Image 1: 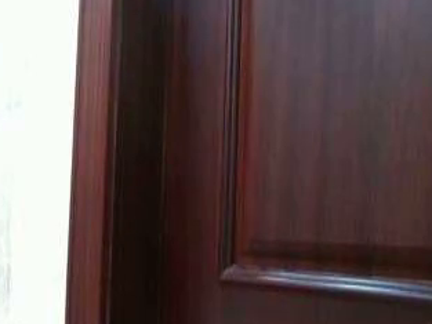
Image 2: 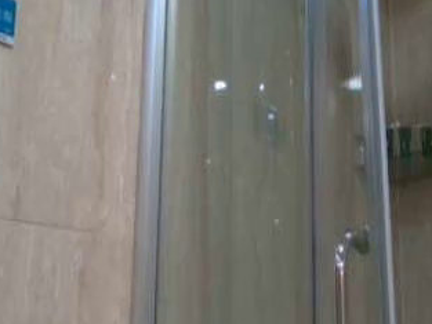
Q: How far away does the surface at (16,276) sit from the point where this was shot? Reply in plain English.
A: The z-distance from the camera to the surface at (16,276) is 68.4 cm.
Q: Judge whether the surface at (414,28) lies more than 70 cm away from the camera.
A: Yep
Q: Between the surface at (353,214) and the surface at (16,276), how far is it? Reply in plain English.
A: The distance from the surface at (16,276) to the surface at (353,214) is 50.4 cm.
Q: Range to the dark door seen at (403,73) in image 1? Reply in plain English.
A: The dark door seen at (403,73) in image 1 lies at roughly 51.2 cm from the camera.
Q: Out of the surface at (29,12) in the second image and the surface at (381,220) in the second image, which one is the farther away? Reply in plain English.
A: Between the surface at (29,12) in the second image and the surface at (381,220) in the second image, the one lying at greater depth is the surface at (29,12) in the second image.
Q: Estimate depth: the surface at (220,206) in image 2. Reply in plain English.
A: The surface at (220,206) in image 2 sits 66.6 cm from the camera.
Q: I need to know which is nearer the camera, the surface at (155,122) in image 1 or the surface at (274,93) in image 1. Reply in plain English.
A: Of the surface at (155,122) in image 1 and the surface at (274,93) in image 1, nearest the camera position is the surface at (274,93) in image 1.
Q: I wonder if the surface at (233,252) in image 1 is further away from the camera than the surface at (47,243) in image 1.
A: Nope
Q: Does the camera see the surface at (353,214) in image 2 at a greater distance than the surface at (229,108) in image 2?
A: Nope
